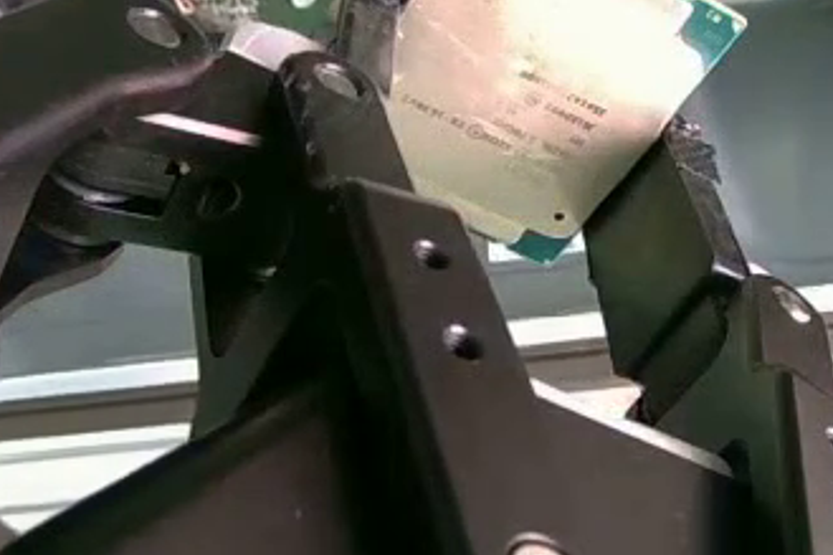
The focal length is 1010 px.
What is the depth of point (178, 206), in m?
0.107
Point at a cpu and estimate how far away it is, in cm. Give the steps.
Position in the image: (555, 84)
Edge pixels: (401, 3), (649, 146)
Span in pixels = √((649 − 401)² + (146 − 3)²) = 286 px
Actual span ≈ 4.3 cm
Depth = focal length × actual span ÷ span in pixels = 1010 × 4.3 ÷ 286 = 15.2 cm
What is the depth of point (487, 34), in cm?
14.1
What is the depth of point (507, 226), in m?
0.159
